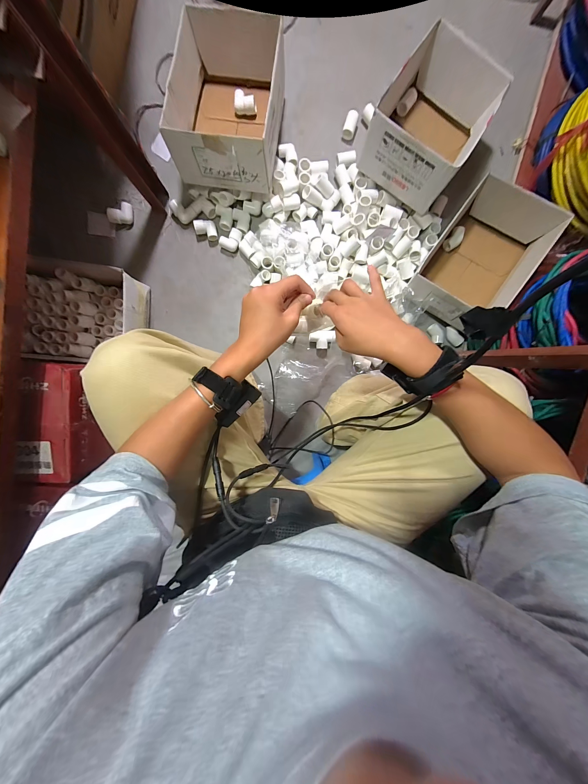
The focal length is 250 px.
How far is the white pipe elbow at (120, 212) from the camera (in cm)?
66.2
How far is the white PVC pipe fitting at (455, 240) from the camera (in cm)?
69.7
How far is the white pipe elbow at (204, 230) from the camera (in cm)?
67.4
